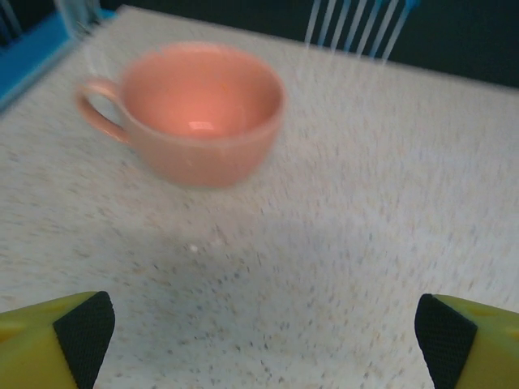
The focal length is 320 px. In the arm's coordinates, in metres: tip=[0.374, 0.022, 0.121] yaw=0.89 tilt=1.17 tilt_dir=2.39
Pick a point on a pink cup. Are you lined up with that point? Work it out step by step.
Pink cup: pixel (199, 113)
Spot straight below the gripper: (233, 379)
Error right in the image ≈ -0.046 m
Error up in the image ≈ 0.196 m
Image right, in the arm's axes = (cos(yaw), sin(yaw)) = (cos(0.89), sin(0.89)) = (0.629, 0.777)
Image up, in the arm's axes = (-sin(yaw), cos(yaw)) = (-0.777, 0.629)
Move = error right · image right + error up · image up = -0.046 · (0.629, 0.777) + 0.196 · (-0.777, 0.629) = (-0.181, 0.088) m
Target = tip + move = (0.374, 0.022) + (-0.181, 0.088) = (0.193, 0.110) m
Distance to move = √((-0.181)² + 0.088²) = 0.201 m
Lined up (within 0.02 m)? 0.201 ≥ 0.02, so no
